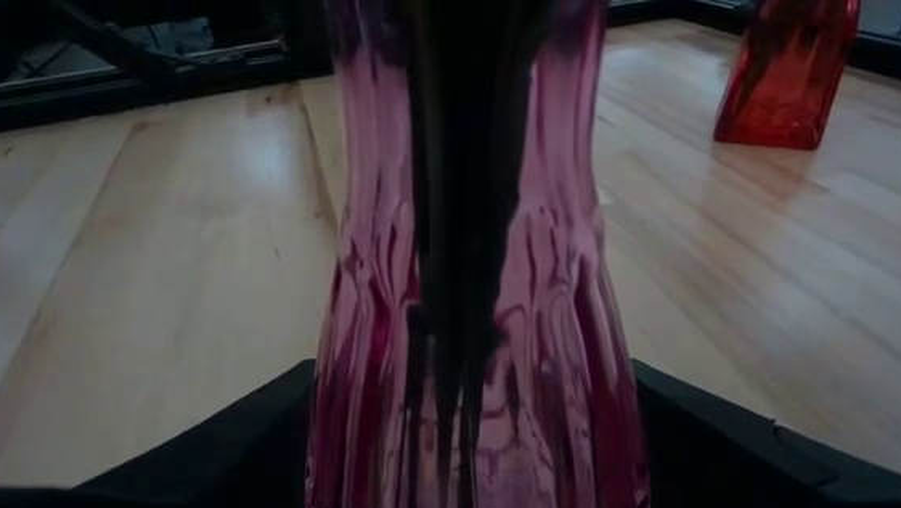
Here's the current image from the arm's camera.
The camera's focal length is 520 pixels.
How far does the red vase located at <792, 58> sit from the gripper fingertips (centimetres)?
27.6 cm
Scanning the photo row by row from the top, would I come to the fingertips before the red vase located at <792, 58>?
no
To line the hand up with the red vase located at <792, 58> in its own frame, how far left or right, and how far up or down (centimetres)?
17.9 cm right, then 7.5 cm up
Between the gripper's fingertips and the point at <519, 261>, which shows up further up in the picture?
the point at <519, 261>
